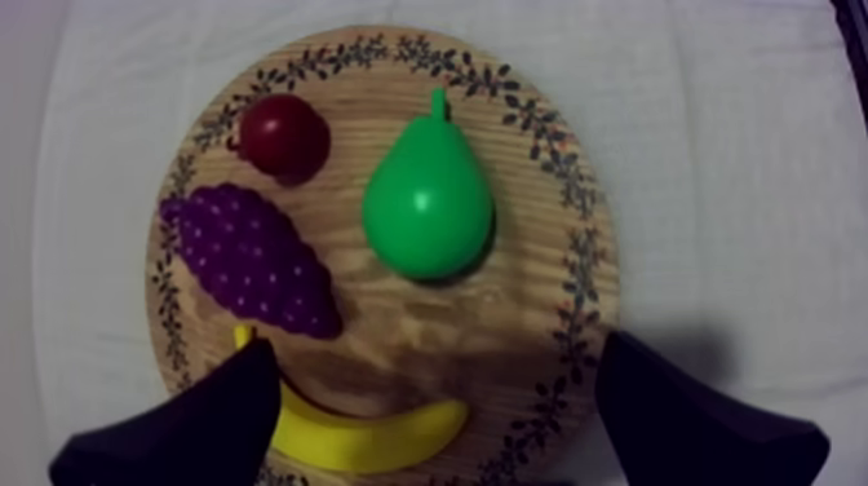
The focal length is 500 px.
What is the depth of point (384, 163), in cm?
24.5
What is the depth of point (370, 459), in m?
0.259
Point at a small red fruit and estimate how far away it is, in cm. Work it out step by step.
Position in the image: (284, 133)
Opposite edges: (262, 171), (307, 103)
Size in pixels = √((307 - 262)² + (171 - 103)²) = 82 px
Real size ≈ 4.9 cm
Depth = focal length × real size / size in pixels = 500 × 4.9 / 82 = 29.9 cm
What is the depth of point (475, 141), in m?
0.281
